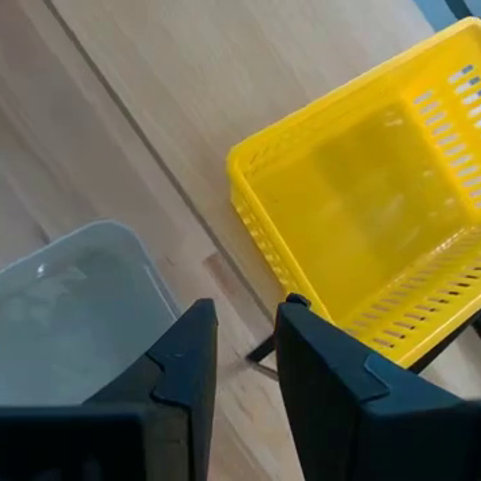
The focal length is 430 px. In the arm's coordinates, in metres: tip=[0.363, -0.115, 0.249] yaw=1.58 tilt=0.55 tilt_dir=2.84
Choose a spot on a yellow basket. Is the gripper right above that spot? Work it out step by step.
Yellow basket: pixel (408, 193)
Where the gripper would land: (162, 313)
Gap right in the image: about 0.131 m
Gap up in the image: about 0.070 m
Image right, in the arm's axes = (cos(yaw), sin(yaw)) = (cos(1.58), sin(1.58)) = (-0.009, 1.000)
Image up, in the arm's axes = (-sin(yaw), cos(yaw)) = (-1.000, -0.009)
Move = gap right * image right + gap up * image up = 0.131 * (-0.009, 1.000) + 0.070 * (-1.000, -0.009) = (-0.071, 0.130) m
Goal = tip + move = (0.363, -0.115) + (-0.071, 0.130) = (0.292, 0.015) m
Length of the move = sqrt((-0.071)^2 + 0.130^2) = 0.148 m
Lined up (within 0.02 m)? 0.148 >= 0.02, so no
